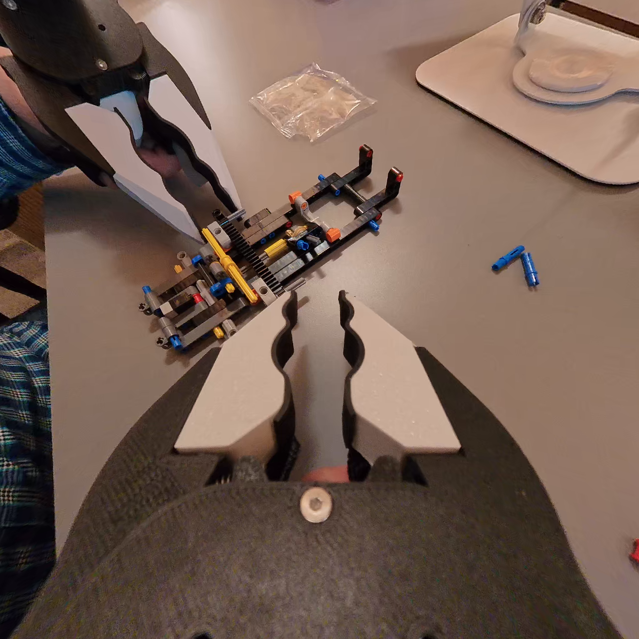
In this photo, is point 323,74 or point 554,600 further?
point 323,74

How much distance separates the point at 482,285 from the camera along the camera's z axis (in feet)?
0.573

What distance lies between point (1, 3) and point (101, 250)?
0.145 metres

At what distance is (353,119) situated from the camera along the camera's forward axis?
0.263m

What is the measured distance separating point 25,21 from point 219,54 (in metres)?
0.279

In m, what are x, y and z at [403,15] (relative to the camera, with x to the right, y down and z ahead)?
(0.104, -0.376, 0.331)

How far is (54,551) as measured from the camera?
171 mm

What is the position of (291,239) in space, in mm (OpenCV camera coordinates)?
(-20, -58, 193)

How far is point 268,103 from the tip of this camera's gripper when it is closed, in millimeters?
268

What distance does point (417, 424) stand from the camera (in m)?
0.068

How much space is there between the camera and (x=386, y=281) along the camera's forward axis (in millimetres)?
186

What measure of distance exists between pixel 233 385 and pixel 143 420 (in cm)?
2.3

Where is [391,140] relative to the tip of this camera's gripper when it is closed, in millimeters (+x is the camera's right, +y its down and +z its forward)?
(65, -148, 91)

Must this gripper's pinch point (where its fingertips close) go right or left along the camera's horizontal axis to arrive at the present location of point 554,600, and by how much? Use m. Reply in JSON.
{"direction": "right", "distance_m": 0.034}

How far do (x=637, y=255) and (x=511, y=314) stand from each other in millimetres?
89

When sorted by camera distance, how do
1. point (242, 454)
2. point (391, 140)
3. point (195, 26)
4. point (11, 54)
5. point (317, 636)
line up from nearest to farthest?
point (317, 636) < point (242, 454) < point (11, 54) < point (391, 140) < point (195, 26)

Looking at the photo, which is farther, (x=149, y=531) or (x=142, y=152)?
(x=142, y=152)

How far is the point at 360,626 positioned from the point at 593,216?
0.849ft

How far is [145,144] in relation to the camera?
213 mm

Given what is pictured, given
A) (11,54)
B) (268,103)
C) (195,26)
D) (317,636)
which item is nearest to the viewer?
(317,636)

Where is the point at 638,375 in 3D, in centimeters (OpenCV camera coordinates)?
(16.8, 2.9, 14.1)

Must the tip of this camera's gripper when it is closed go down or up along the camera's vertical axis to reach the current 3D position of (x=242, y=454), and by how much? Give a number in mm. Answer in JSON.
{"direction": "down", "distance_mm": 47}

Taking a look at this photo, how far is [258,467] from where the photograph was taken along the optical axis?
0.058m

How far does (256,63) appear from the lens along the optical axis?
1.092 feet

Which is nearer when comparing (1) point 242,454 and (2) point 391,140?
(1) point 242,454

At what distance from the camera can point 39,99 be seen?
0.154 metres

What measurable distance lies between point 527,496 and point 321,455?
108mm
